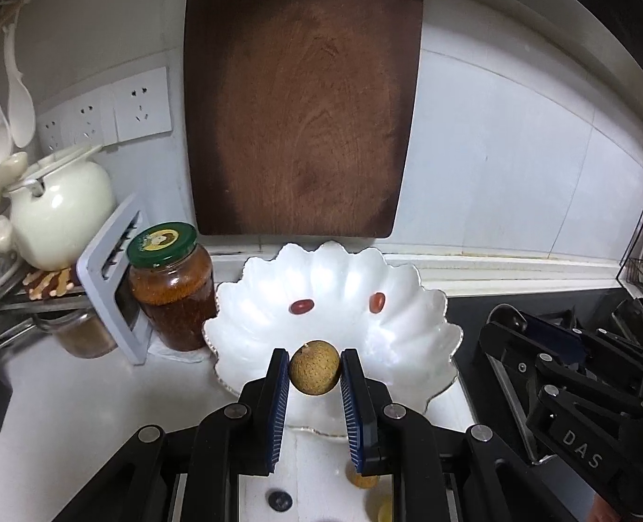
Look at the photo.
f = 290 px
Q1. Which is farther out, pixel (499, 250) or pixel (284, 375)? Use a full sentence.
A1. Out of pixel (499, 250) and pixel (284, 375), the one further from the camera is pixel (499, 250).

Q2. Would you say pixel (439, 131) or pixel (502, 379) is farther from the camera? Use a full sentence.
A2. In terms of distance to the camera, between pixel (439, 131) and pixel (502, 379) the larger belongs to pixel (439, 131).

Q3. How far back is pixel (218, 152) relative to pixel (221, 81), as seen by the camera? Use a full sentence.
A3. Pixel (218, 152) is farther from the camera than pixel (221, 81) by 49 mm.

